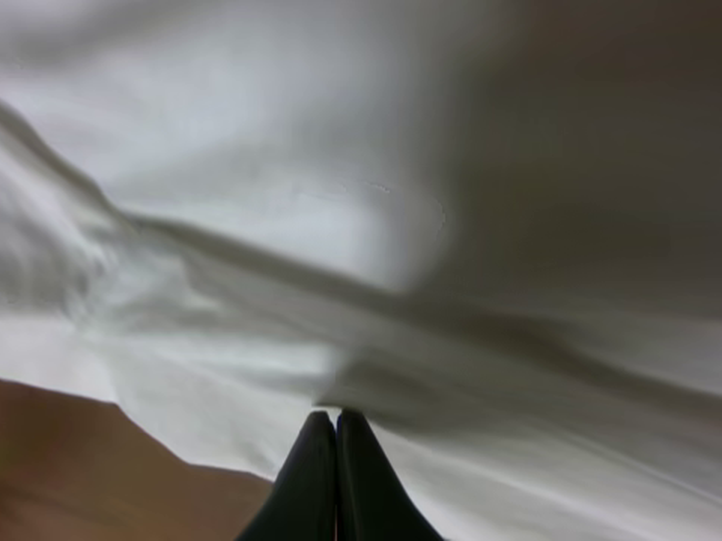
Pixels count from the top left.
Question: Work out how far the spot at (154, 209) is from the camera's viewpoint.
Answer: That's 9.3 cm.

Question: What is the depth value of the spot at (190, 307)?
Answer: Close to 10.0 cm.

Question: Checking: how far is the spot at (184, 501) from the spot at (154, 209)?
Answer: I'd say 13.0 cm.

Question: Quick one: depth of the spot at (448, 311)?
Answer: Around 8.6 cm.

